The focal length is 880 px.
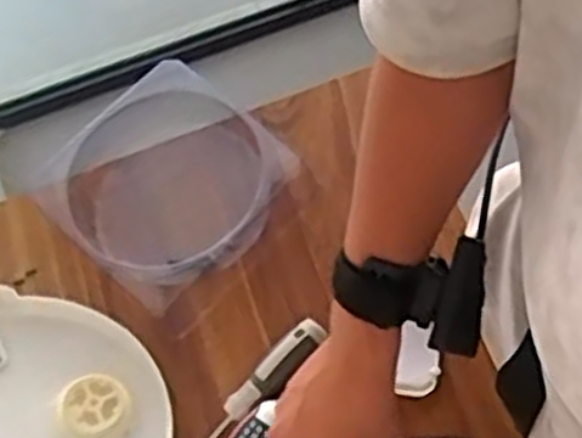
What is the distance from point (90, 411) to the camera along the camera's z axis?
641 mm

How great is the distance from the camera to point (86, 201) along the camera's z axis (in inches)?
29.85

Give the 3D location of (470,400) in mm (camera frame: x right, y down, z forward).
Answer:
(129, 131, 625)

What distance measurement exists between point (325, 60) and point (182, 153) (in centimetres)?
94.7

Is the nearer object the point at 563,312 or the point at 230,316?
the point at 563,312

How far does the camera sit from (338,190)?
71.3 cm

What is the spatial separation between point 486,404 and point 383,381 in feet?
0.48

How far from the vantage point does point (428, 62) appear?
418mm

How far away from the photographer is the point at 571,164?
38.0 centimetres

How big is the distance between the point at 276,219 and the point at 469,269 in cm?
23.9

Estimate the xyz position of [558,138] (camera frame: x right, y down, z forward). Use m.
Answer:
(0.129, -0.039, 0.410)

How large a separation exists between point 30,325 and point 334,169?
0.26 metres

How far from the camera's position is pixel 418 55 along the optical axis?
0.41 metres

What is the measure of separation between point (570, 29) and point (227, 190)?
417 millimetres

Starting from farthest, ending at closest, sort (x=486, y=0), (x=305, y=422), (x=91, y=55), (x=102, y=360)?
(x=91, y=55) > (x=102, y=360) > (x=305, y=422) > (x=486, y=0)

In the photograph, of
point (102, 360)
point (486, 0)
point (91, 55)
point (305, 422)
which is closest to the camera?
point (486, 0)

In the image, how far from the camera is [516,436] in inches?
24.04

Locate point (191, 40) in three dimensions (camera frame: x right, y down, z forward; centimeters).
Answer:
(-18.0, -33.1, 167.1)

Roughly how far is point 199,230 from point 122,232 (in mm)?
62

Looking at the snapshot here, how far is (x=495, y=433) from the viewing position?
24.23 inches

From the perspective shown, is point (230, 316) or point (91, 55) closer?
point (230, 316)

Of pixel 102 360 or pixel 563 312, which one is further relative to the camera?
pixel 102 360

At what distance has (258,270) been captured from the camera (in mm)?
708
